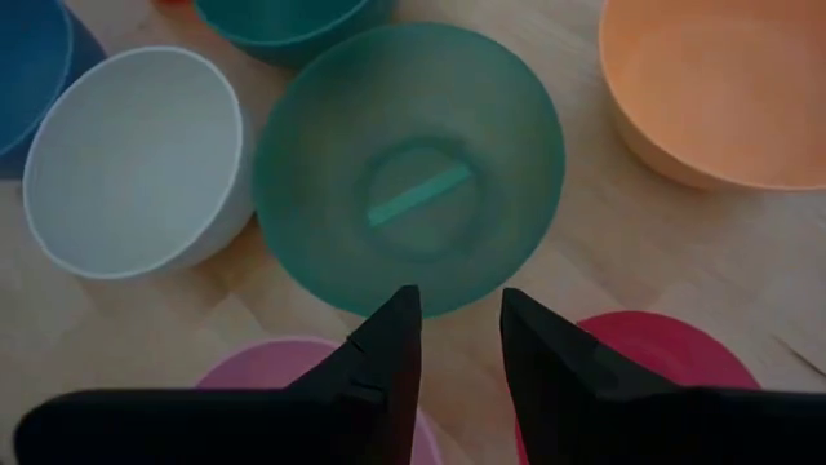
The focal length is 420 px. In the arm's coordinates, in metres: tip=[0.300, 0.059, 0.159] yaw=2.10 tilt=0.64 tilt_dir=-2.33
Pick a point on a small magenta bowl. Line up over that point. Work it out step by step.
Small magenta bowl: at (665, 349)
Where the gripper would land: (486, 328)
Offset right in the picture ≈ 0.100 m
Offset up in the picture ≈ -0.012 m
Picture right, in the arm's axes = (cos(yaw), sin(yaw)) = (cos(2.10), sin(2.10)) = (-0.505, 0.863)
Picture up, in the arm's axes = (-sin(yaw), cos(yaw)) = (-0.863, -0.505)
Move = offset right * picture right + offset up * picture up = 0.100 * (-0.505, 0.863) + (-0.012) * (-0.863, -0.505) = (-0.040, 0.092) m
Target = tip + move = (0.300, 0.059) + (-0.040, 0.092) = (0.260, 0.151) m
Distance to move = sqrt((-0.040)^2 + 0.092^2) = 0.100 m
Lined up before the move (within 0.02 m)? 0.100 >= 0.02, so no
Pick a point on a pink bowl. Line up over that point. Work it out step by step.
Pink bowl: at (265, 368)
Where the gripper would land: (486, 328)
Offset right in the picture ≈ -0.117 m
Offset up in the picture ≈ -0.023 m
Picture right, in the arm's axes = (cos(yaw), sin(yaw)) = (cos(2.10), sin(2.10)) = (-0.505, 0.863)
Picture up, in the arm's axes = (-sin(yaw), cos(yaw)) = (-0.863, -0.505)
Move = offset right * picture right + offset up * picture up = -0.117 * (-0.505, 0.863) + (-0.023) * (-0.863, -0.505) = (0.079, -0.089) m
Target = tip + move = (0.300, 0.059) + (0.079, -0.089) = (0.379, -0.030) m
Distance to move = sqrt(0.079^2 + (-0.089)^2) = 0.119 m
Lined up before the move (within 0.02 m)? 0.119 >= 0.02, so no
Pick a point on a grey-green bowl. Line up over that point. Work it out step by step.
Grey-green bowl: at (413, 182)
Where the gripper would land: (486, 328)
Offset right in the picture ≈ -0.046 m
Offset up in the picture ≈ 0.098 m
Picture right, in the arm's axes = (cos(yaw), sin(yaw)) = (cos(2.10), sin(2.10)) = (-0.505, 0.863)
Picture up, in the arm's axes = (-sin(yaw), cos(yaw)) = (-0.863, -0.505)
Move = offset right * picture right + offset up * picture up = -0.046 * (-0.505, 0.863) + 0.098 * (-0.863, -0.505) = (-0.061, -0.089) m
Target = tip + move = (0.300, 0.059) + (-0.061, -0.089) = (0.239, -0.030) m
Distance to move = sqrt((-0.061)^2 + (-0.089)^2) = 0.108 m
Lined up before the move (within 0.02 m)? 0.108 >= 0.02, so no
